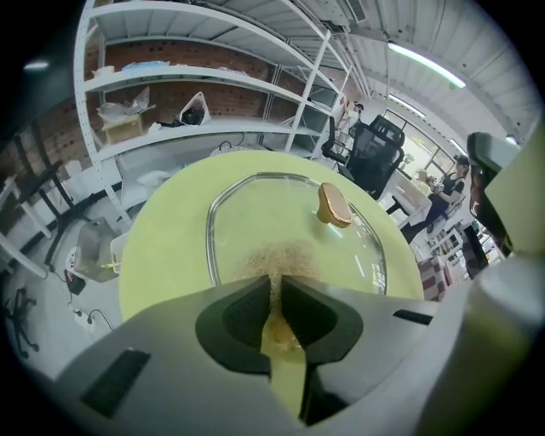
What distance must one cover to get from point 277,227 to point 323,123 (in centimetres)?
281.4

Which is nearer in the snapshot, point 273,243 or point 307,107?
point 273,243

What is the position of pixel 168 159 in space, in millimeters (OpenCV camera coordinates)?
(-1155, -599, 1120)

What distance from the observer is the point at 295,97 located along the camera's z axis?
115.0 centimetres

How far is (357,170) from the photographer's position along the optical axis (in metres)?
0.993

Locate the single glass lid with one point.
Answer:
(247, 209)

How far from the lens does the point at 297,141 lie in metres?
2.612

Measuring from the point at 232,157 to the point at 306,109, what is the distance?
2.867 metres

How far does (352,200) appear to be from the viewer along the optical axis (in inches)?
12.69

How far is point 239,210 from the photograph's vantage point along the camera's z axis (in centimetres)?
19.4

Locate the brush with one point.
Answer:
(278, 255)

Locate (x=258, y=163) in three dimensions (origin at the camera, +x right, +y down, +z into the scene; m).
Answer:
(-0.039, -0.128, 0.314)

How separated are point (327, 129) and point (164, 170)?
273.8cm

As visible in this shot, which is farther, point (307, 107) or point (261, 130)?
point (307, 107)

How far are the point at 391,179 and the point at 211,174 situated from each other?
1.760 metres

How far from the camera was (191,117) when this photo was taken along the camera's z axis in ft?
2.540

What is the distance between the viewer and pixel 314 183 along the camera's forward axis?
302 mm

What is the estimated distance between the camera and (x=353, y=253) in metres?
0.194

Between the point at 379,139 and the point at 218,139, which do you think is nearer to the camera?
the point at 379,139
